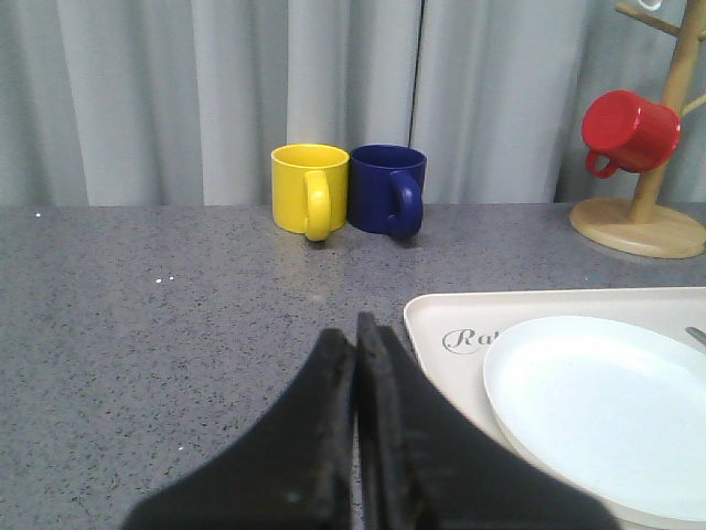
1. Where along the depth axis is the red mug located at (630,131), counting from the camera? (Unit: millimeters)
Estimated at 532 millimeters.
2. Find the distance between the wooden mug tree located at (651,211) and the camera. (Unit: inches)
Roughly 25.1 inches.
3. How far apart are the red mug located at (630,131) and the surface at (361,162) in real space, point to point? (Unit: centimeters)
approx 26.9 centimeters
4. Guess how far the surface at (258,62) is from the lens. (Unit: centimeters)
The camera is 63.1 centimeters from the surface at (258,62).
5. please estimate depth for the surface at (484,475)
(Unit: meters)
I'd estimate 0.065 meters.
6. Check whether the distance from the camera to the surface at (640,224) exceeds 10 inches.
Yes.
